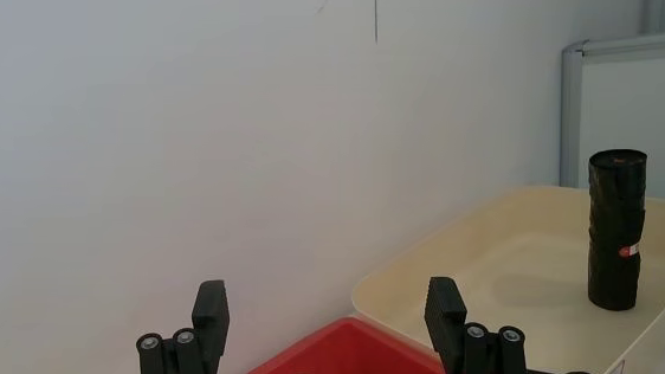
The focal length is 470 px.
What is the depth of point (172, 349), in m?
0.15
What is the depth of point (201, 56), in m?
0.38
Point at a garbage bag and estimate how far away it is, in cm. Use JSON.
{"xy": [618, 231], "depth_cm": 42.9}
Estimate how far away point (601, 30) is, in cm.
78.0
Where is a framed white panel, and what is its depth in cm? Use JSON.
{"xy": [634, 100], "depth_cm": 68.9}
